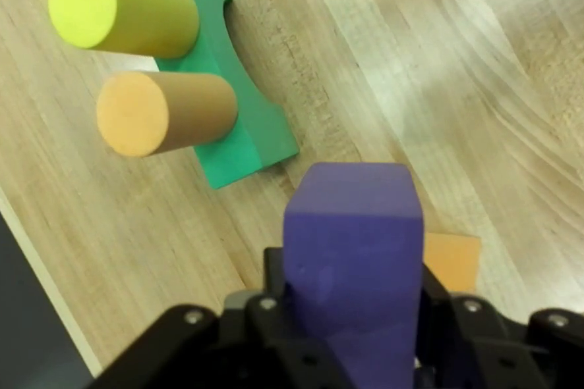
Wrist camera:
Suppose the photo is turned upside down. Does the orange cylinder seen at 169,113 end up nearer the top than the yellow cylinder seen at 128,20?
yes

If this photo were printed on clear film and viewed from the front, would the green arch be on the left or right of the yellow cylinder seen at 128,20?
right

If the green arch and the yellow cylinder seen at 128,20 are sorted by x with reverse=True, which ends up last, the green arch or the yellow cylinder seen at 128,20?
the yellow cylinder

